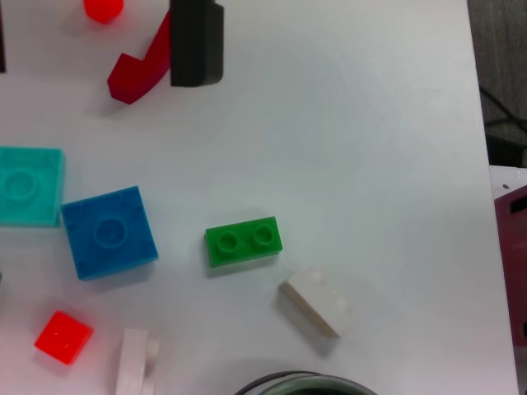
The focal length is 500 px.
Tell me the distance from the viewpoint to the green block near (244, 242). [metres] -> 0.214m.
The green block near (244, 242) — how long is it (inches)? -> 1.2in.
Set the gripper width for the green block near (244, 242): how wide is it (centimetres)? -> 1.6cm.
